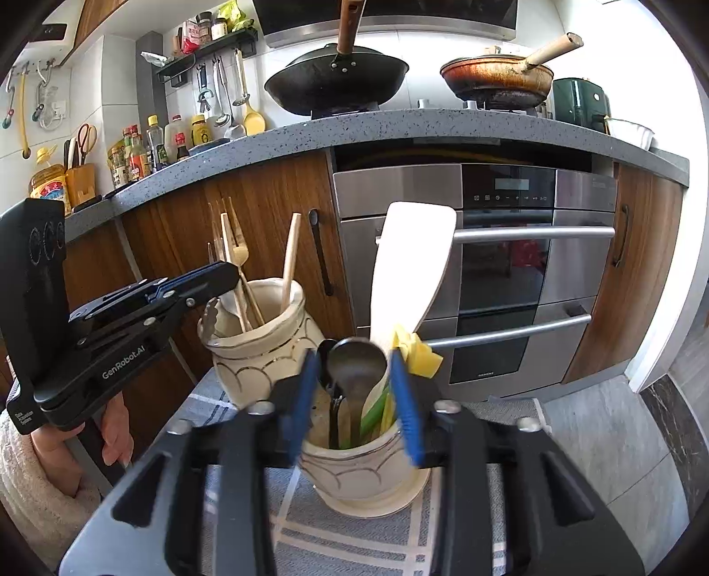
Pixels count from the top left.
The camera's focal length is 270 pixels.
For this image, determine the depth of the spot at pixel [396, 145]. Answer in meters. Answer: It's roughly 0.411 m from the lens.
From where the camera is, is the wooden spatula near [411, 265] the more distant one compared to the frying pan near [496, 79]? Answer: no
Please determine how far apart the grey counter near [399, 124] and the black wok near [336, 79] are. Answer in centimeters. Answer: Estimated: 24.7 cm.
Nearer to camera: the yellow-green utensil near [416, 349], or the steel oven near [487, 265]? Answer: The yellow-green utensil is closest.
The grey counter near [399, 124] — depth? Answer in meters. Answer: 0.315 m from the camera.
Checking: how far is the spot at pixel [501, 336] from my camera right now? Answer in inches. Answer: I'd estimate 18.3 in.
